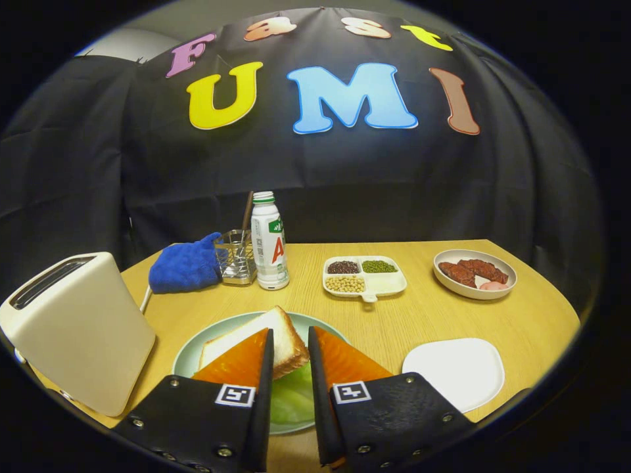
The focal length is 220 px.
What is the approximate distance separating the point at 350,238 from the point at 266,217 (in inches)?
13.43

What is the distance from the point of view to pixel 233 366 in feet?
0.274

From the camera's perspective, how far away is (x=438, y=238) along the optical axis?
0.613 meters

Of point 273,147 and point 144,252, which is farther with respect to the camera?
point 144,252

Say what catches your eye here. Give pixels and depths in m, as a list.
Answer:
- plate (193, 355): 0.191 m

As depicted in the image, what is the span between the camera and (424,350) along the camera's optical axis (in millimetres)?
217

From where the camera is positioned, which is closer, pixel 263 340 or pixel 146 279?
pixel 263 340

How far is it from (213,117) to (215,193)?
0.315 m

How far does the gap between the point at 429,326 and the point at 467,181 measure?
53.4 cm

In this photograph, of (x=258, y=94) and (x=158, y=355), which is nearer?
(x=158, y=355)

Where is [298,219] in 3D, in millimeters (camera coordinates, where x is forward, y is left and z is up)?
(638, 51, 60)

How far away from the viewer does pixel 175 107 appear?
55.4 centimetres

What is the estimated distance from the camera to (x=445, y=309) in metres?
0.307

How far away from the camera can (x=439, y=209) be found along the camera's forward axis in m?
0.577

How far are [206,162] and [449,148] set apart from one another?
780 mm

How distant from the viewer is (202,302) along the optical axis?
35.0 cm

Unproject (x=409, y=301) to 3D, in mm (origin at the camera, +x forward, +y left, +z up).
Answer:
(346, -172, -130)

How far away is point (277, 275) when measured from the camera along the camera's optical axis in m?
0.404
